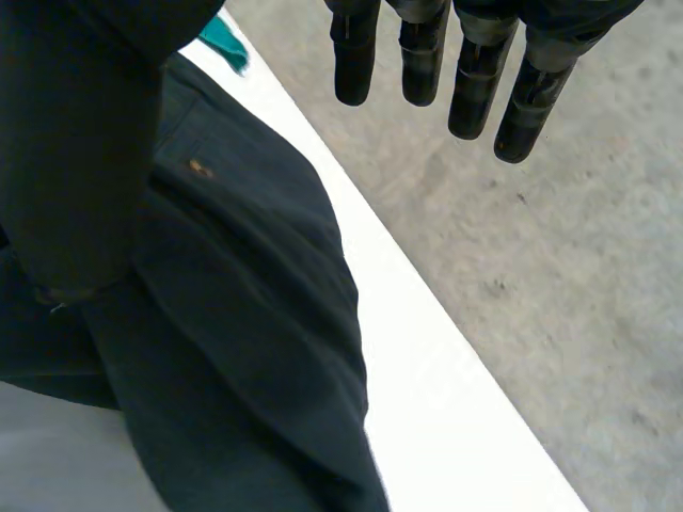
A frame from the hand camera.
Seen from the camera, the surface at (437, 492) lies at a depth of 26.9cm.
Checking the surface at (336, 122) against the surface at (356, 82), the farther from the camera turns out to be the surface at (336, 122).
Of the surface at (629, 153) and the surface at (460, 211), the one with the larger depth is the surface at (460, 211).
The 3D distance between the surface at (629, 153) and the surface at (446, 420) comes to 37.5cm.
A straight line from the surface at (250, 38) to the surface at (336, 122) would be 26.8cm long.
